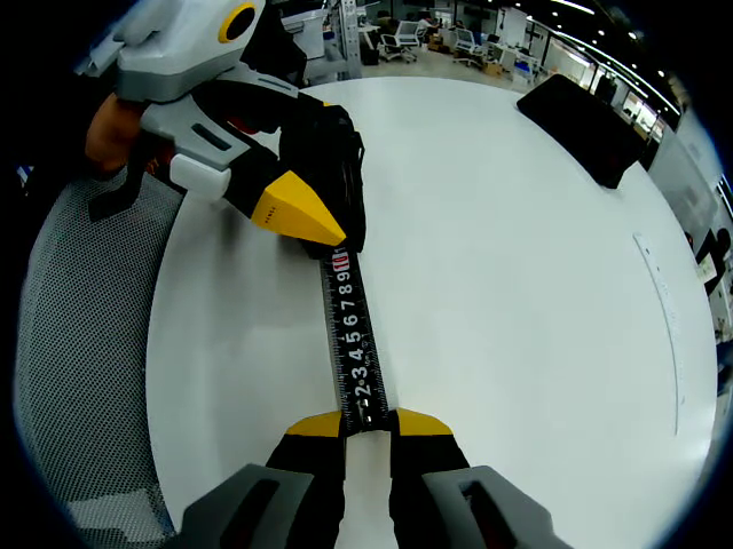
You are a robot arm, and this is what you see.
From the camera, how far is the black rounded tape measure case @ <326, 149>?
12 cm
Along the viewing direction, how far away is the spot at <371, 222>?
18 cm
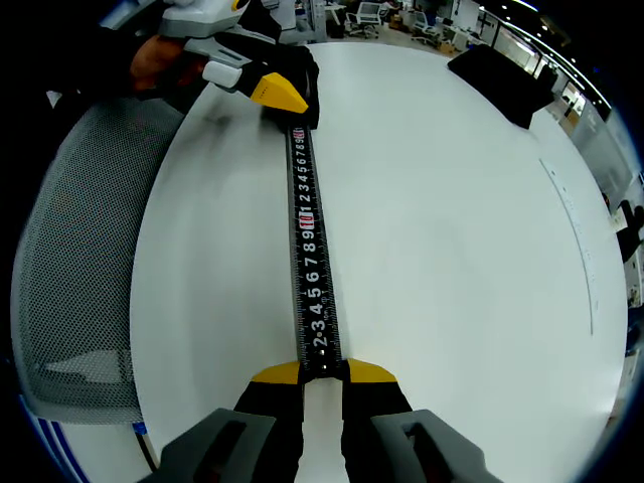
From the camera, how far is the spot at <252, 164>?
18 cm
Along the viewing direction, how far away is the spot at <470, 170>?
17 cm
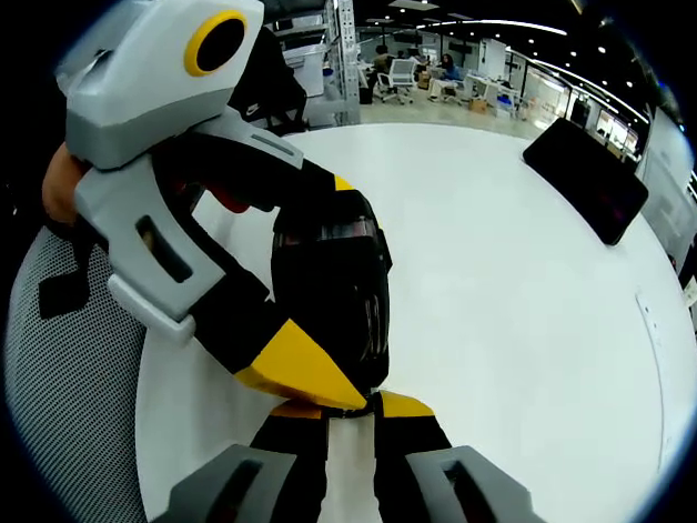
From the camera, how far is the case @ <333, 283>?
8 cm
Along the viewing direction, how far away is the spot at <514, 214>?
21 cm
